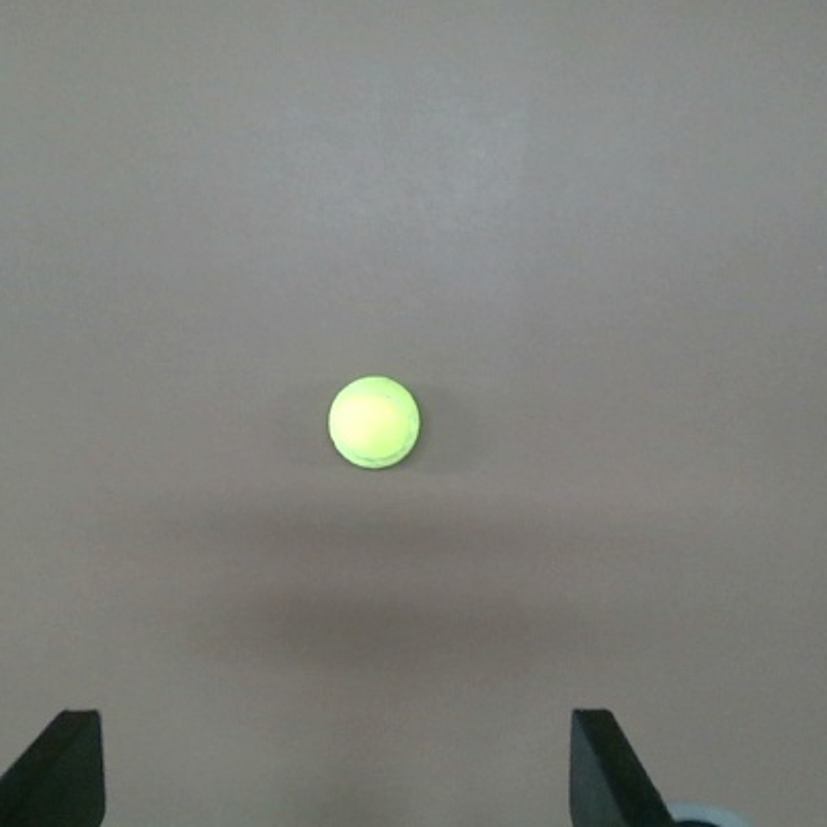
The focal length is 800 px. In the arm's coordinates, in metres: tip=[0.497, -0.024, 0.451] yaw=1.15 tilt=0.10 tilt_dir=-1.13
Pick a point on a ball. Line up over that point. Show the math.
Ball: at (374, 423)
Going straight down, the gripper lands at: (413, 416)
Offset right in the image ≈ -0.026 m
Offset up in the image ≈ -0.002 m
Image right, in the arm's axes = (cos(yaw), sin(yaw)) = (cos(1.15), sin(1.15)) = (0.408, 0.913)
Image up, in the arm's axes = (-sin(yaw), cos(yaw)) = (-0.913, 0.408)
Move = offset right × image right + offset up × image up = -0.026 × (0.408, 0.913) + (-0.002) × (-0.913, 0.408) = (-0.009, -0.025) m
Goal = tip + move = (0.497, -0.024) + (-0.009, -0.025) = (0.488, -0.049) m
Distance to move = √((-0.009)² + (-0.025)²) = 0.027 m
Lined up to begin with (within 0.02 m)? 0.027 ≥ 0.02, so no
